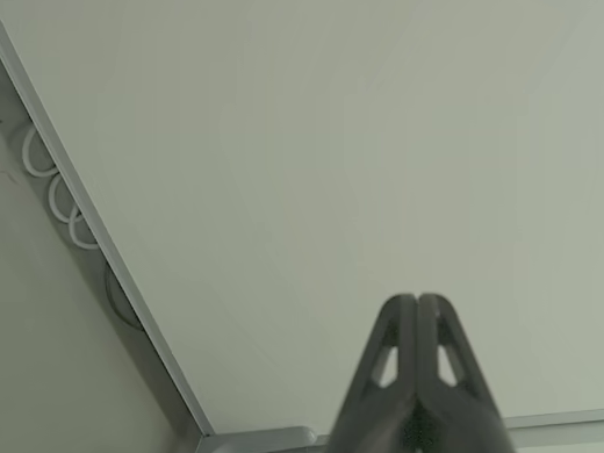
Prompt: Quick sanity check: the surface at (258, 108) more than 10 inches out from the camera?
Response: yes

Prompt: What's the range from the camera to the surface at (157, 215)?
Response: 29.7 inches

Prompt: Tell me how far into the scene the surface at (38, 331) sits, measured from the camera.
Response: 29.9 inches

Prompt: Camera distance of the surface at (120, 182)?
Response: 29.2 inches

